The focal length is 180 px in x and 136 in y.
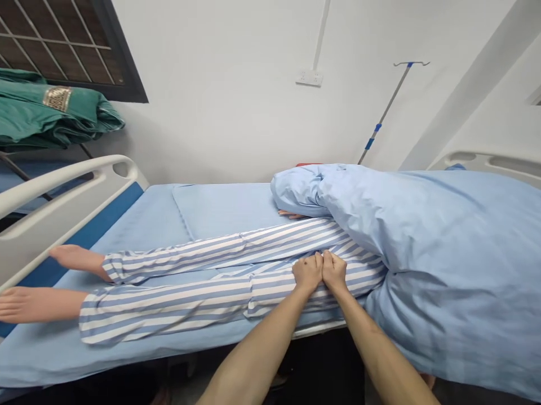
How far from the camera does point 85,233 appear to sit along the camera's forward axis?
2.013 feet

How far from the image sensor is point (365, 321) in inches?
12.88

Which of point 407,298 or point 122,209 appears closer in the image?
point 407,298

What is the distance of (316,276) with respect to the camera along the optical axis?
1.320 feet

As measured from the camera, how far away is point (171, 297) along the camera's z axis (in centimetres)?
43.6

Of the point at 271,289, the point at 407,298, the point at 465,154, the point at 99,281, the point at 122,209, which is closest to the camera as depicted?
the point at 407,298

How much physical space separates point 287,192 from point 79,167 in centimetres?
70.7

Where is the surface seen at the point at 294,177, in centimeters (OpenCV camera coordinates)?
(10.3, -13.9, 73.1)

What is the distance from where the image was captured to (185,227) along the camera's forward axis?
72.9 centimetres

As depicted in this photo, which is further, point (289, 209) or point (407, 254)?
point (289, 209)

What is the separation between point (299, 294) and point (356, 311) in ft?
0.39

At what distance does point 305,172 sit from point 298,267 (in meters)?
0.50

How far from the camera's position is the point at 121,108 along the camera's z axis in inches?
50.41

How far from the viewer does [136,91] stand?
1030 millimetres

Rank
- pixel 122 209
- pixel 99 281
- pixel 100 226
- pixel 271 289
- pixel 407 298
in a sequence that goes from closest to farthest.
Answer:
pixel 407 298, pixel 271 289, pixel 99 281, pixel 100 226, pixel 122 209

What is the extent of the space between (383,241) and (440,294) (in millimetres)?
149

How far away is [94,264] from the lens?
1.583 feet

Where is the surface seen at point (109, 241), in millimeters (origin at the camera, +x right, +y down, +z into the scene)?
(-553, 176, 649)

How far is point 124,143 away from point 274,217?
4.520 feet

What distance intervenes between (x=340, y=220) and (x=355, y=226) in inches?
2.62

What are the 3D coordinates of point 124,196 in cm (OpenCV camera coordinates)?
(-63.2, -3.2, 81.6)

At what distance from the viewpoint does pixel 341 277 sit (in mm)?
398

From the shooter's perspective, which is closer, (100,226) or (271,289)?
(271,289)
